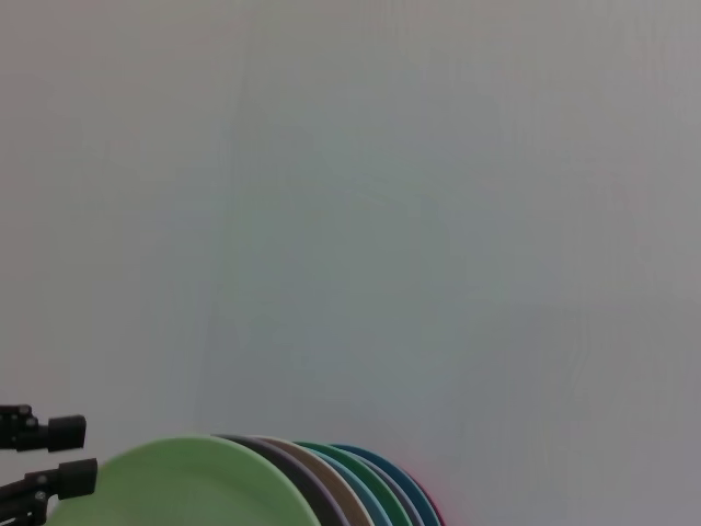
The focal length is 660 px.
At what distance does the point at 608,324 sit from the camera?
53.1cm

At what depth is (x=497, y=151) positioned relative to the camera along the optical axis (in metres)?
0.610

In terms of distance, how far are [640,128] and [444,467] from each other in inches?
12.87

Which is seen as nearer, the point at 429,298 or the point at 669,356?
the point at 669,356

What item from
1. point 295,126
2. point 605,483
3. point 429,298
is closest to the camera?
point 605,483

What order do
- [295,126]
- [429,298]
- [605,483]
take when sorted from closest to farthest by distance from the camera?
[605,483]
[429,298]
[295,126]

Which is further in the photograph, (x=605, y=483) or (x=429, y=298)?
(x=429, y=298)

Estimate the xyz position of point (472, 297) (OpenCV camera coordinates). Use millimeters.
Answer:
(101, 29, 585)

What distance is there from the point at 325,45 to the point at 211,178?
7.63 inches

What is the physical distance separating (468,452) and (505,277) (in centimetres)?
15.1

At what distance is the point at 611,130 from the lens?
56.8cm

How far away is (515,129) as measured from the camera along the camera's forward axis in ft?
1.995

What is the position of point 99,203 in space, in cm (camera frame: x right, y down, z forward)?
(-29.7, -7.0, 76.6)

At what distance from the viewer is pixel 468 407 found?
56.2cm

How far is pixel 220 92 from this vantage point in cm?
77.5

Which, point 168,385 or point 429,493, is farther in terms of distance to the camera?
point 168,385

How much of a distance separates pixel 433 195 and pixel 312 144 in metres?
0.156

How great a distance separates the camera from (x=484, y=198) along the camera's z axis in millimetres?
604

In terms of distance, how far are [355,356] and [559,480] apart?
0.673 feet

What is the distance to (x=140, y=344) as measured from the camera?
72.1 cm

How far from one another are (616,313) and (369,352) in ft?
0.708

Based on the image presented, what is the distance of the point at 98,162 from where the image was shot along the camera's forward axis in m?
0.776

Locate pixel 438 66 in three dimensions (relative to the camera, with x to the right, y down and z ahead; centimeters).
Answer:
(8.0, -19.7, 66.2)
